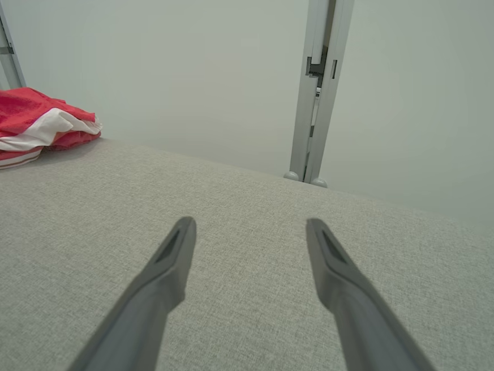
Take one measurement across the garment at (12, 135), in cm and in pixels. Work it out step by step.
Physical size ~ 10.7 cm
Opposite edges: (12, 89), (13, 166)
Apparent size = sqrt((13 - 12)**2 + (166 - 89)**2) = 77 px
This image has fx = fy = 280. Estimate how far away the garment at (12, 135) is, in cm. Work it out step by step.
Distance = focal length * physical size / apparent size = 280 * 10.7 / 77 = 38.9 cm
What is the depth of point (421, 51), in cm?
48.8
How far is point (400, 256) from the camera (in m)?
0.260
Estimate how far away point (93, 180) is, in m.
0.368
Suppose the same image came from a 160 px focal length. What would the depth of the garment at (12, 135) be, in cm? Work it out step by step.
Distance = focal length * physical size / apparent size = 160 * 10.7 / 77 = 22.2 cm
